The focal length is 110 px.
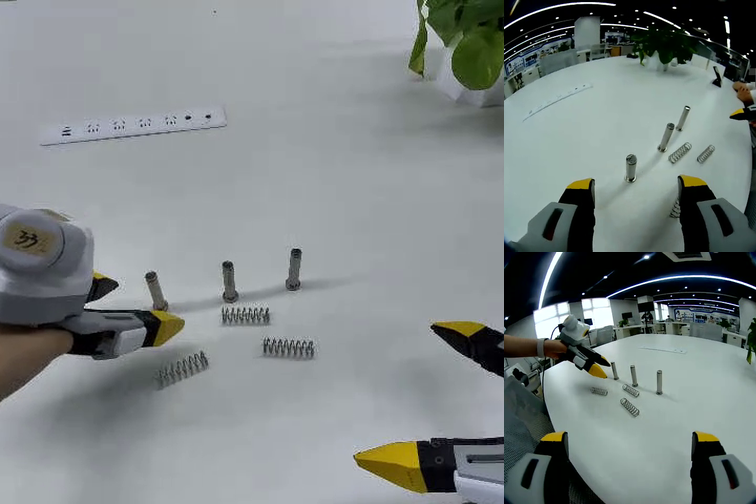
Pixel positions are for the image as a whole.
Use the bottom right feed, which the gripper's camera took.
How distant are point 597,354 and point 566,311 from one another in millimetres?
5025

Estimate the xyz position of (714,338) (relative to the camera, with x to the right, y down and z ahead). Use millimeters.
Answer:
(999, -474, 968)

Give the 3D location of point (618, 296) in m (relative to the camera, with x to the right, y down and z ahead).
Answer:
(-0.586, -4.254, 4.558)

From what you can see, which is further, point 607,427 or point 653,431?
point 607,427

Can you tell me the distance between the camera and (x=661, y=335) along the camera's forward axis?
101.6cm

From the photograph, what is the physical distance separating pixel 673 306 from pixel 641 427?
8.059 metres

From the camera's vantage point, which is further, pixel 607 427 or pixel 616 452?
pixel 607 427

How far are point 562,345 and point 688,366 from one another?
0.422 meters

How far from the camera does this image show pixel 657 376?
0.241m

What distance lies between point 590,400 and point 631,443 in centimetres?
16.7

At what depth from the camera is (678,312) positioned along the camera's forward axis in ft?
19.330

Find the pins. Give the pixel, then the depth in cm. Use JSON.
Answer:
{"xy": [633, 375], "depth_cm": 29.1}

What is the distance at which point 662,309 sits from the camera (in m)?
5.920

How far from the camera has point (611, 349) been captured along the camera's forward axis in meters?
0.748

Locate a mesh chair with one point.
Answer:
(508, 424)

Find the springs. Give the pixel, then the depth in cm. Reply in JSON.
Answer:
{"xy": [629, 407], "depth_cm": 22.6}

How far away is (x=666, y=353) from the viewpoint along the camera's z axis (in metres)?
0.529

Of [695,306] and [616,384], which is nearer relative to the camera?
[616,384]

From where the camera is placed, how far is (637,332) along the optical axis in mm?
4076

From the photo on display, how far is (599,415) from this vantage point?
225 millimetres
